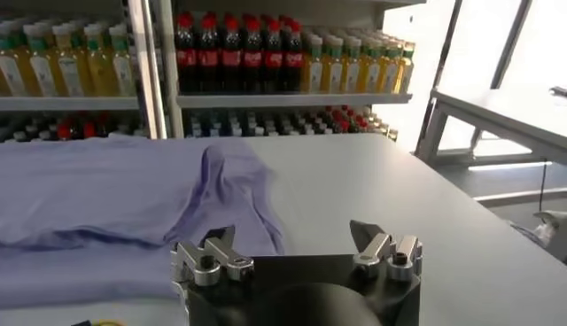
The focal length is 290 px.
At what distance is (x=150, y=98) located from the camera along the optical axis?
84.1cm

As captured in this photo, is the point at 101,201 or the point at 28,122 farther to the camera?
the point at 28,122

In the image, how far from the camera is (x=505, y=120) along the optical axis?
29.35 inches

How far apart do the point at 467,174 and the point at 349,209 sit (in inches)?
87.52

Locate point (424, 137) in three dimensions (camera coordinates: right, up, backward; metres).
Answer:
(0.530, 0.111, -1.126)

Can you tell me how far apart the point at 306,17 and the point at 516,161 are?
2168 mm

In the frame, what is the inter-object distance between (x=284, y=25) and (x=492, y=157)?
2.139 m

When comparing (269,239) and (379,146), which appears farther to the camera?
(379,146)

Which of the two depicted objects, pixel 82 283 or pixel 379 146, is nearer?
pixel 82 283

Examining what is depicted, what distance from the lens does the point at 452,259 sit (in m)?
0.287

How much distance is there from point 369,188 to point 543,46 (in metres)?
2.398

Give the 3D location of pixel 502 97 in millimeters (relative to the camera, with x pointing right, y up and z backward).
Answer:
(710, 229, -958)

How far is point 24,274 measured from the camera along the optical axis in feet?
0.785

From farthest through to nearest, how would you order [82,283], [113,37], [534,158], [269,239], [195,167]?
[534,158], [113,37], [195,167], [269,239], [82,283]

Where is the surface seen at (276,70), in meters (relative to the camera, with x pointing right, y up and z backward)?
(-0.035, 0.330, -1.009)

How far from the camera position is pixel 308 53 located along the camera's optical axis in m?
1.023

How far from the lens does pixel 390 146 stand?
526 millimetres

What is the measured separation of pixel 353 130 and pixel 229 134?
492 mm

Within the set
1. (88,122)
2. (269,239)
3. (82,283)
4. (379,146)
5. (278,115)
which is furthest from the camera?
(278,115)

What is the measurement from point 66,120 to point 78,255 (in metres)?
0.964

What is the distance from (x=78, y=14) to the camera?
42.15 inches

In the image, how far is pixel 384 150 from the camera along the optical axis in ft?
1.671

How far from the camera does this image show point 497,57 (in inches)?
75.96
